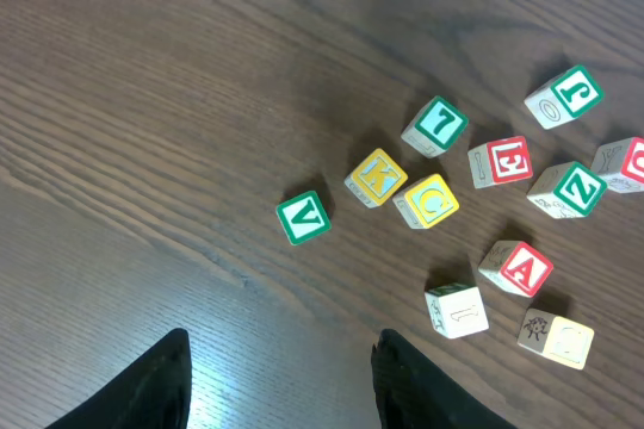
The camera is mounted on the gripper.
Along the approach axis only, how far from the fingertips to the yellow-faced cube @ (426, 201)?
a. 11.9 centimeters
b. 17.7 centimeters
b

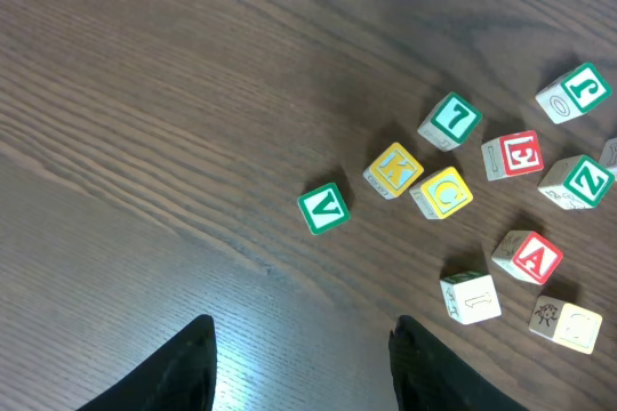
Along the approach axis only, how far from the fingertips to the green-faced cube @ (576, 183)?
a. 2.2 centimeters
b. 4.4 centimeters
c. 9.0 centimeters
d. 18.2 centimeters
d

